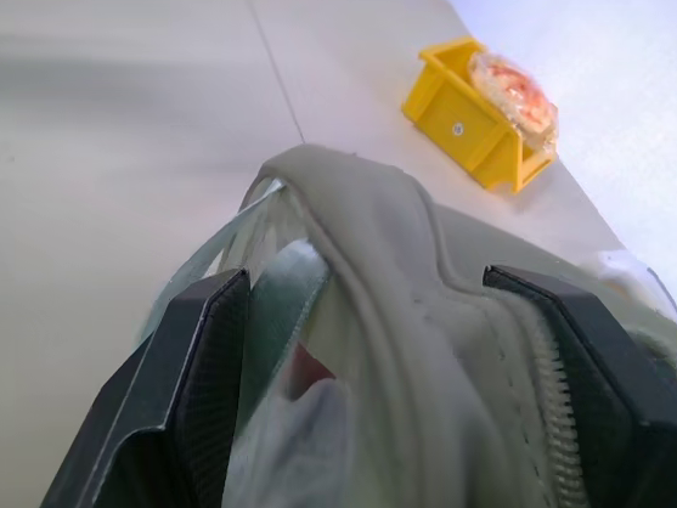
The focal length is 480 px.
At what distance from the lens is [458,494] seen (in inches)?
2.69

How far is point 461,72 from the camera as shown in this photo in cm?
58.4

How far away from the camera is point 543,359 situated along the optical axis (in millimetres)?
74

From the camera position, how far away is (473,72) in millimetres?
521

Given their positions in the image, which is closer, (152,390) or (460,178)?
(152,390)

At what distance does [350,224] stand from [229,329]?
35 mm

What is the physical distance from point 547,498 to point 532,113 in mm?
501

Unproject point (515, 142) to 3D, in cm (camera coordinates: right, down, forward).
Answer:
(18.0, -11.3, 49.4)

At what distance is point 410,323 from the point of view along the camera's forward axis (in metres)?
0.08

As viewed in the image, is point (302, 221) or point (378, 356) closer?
point (378, 356)

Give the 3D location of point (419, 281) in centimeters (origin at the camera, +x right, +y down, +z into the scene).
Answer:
(1.5, 0.5, 9.2)

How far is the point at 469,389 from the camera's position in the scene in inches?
2.95

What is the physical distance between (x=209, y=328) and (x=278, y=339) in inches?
0.85

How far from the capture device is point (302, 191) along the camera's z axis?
0.362ft

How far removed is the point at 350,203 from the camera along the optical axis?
0.350ft

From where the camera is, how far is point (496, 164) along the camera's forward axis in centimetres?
51.7

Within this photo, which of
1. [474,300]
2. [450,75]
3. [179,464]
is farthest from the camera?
[450,75]

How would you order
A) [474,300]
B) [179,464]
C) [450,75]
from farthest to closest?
[450,75] > [474,300] > [179,464]

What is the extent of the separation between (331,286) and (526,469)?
4.4 centimetres

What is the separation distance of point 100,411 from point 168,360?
10 millimetres

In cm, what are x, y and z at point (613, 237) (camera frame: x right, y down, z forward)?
(33.5, -2.0, 59.5)
